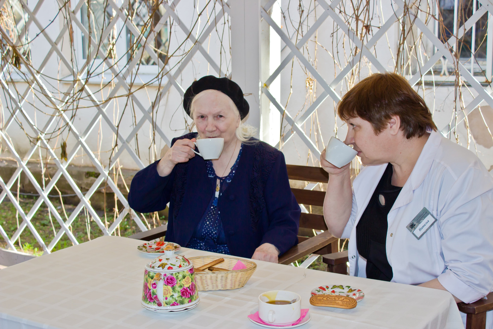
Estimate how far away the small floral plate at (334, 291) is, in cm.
103.9
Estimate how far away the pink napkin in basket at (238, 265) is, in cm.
118.2
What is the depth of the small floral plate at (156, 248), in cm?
140.0
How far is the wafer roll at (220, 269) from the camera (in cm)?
120.2
